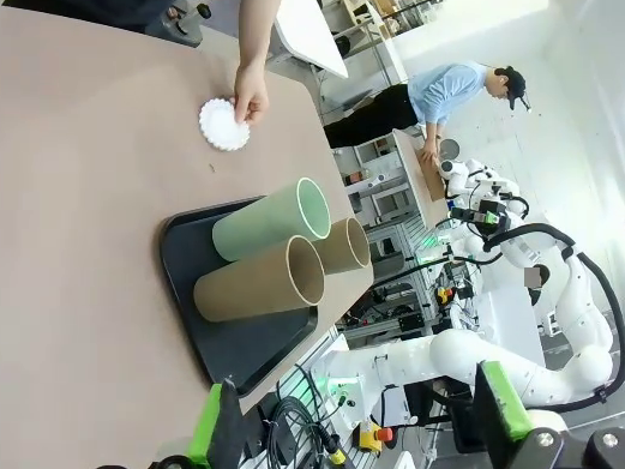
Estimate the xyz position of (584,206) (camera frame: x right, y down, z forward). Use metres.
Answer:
(3.485, -0.389, 4.811)

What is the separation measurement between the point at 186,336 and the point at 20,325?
0.746 feet

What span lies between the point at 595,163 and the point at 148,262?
5.586 m

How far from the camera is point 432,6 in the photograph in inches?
185.41

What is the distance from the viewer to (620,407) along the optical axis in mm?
3392

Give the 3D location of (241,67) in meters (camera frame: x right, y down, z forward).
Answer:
(-0.130, -0.304, 0.746)

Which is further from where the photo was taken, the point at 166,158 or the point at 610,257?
the point at 610,257

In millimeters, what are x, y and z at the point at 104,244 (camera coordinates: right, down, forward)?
(-237, 9, 458)

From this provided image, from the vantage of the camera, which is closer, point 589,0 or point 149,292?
point 149,292

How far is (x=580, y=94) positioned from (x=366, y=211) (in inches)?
130.22

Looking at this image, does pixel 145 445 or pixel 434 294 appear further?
pixel 434 294

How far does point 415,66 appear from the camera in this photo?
391.7 centimetres

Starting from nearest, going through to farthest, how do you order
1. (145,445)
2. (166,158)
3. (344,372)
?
1. (145,445)
2. (166,158)
3. (344,372)

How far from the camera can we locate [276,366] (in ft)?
2.153

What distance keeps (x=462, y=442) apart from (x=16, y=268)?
3.379 metres

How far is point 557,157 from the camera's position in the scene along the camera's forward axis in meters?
4.847

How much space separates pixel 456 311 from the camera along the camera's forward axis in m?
2.552

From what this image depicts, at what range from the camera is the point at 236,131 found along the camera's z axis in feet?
2.545

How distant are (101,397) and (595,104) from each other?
5241mm

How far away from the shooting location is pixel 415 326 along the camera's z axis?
2.648m

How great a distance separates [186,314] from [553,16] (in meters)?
4.935

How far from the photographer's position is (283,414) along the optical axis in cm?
86.6

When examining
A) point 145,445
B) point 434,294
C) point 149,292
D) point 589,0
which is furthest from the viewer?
point 589,0
